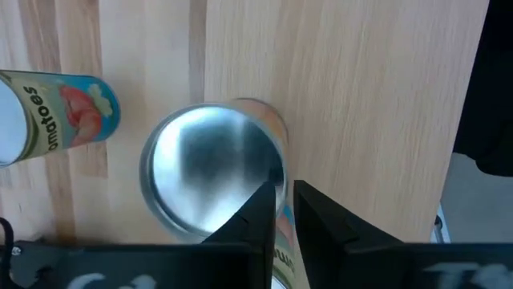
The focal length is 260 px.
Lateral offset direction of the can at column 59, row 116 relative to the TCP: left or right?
Left.

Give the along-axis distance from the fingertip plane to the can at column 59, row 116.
8.8cm.

